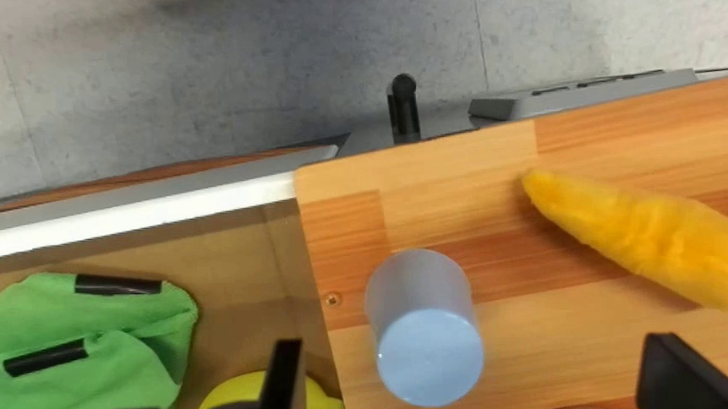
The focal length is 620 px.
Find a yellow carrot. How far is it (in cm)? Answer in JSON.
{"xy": [710, 257], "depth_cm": 23.3}
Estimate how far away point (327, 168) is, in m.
0.269
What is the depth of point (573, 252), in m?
0.274
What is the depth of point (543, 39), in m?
0.779
